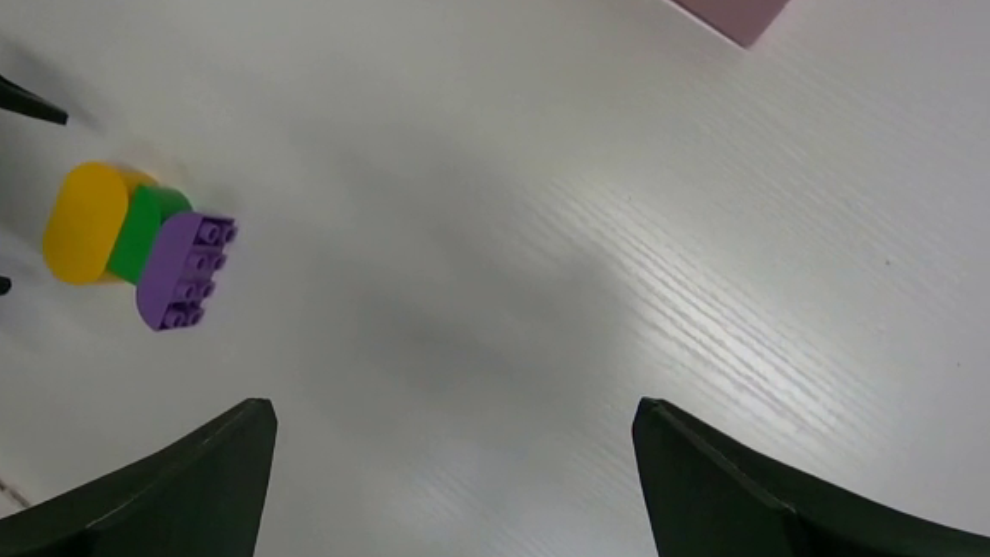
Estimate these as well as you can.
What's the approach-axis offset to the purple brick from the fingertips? 16.1 cm.
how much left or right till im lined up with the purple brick Left by 12.8 cm.
